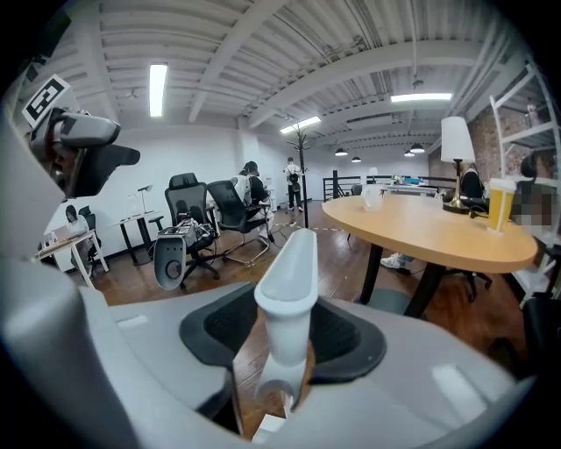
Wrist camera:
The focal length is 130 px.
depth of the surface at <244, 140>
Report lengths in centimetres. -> Roughly 323.6 centimetres from the viewpoint.
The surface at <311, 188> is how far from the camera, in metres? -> Somewhere near 5.426 metres.
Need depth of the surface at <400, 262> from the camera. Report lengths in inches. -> It's 39.4 inches away.
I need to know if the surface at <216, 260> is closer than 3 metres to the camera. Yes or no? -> yes
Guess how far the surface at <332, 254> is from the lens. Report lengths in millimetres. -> Depth: 1475 millimetres.
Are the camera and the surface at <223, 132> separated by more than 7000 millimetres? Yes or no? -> no
